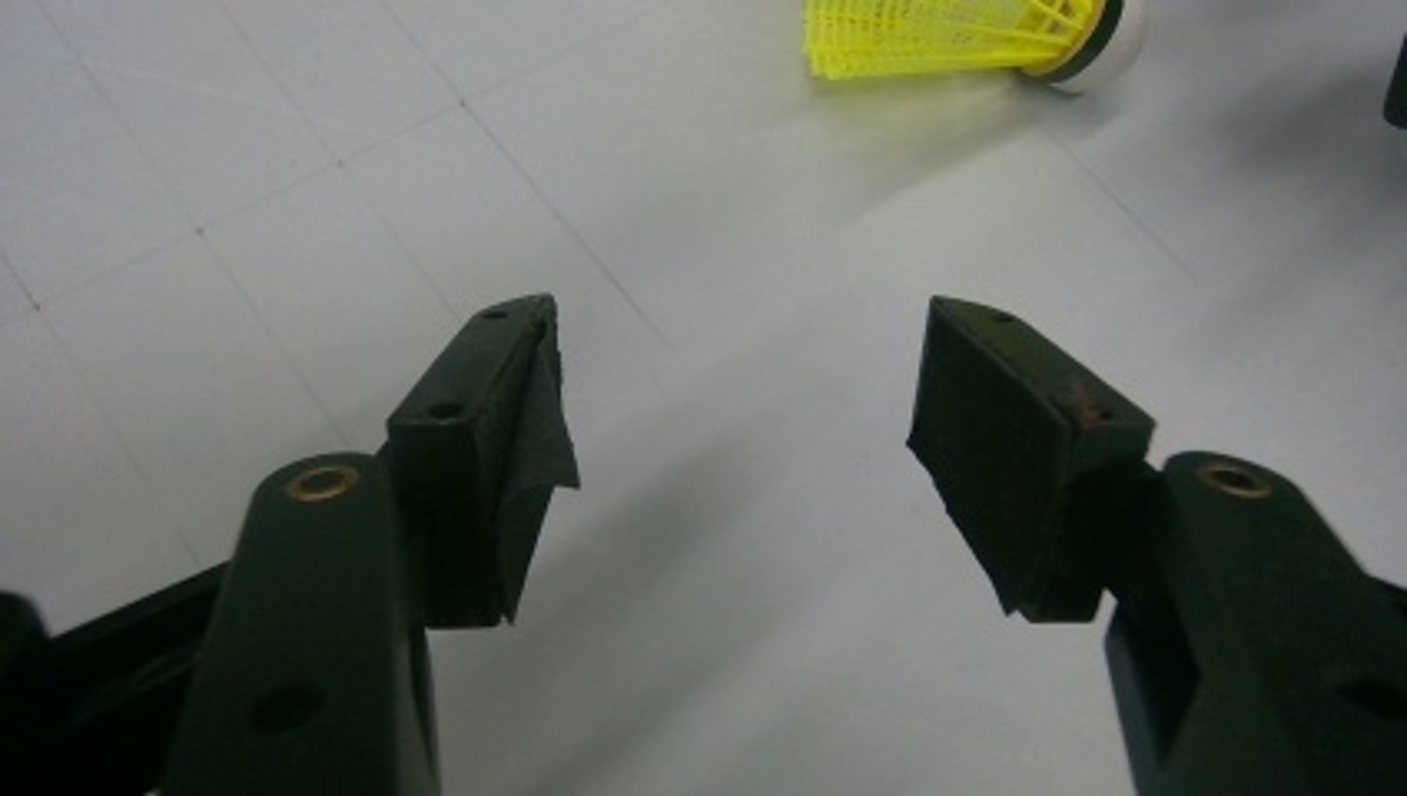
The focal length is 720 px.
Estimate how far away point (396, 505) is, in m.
0.073
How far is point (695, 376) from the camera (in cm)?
15.0
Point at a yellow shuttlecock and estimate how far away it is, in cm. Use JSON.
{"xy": [1066, 41], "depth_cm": 17.1}
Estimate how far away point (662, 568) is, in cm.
13.6
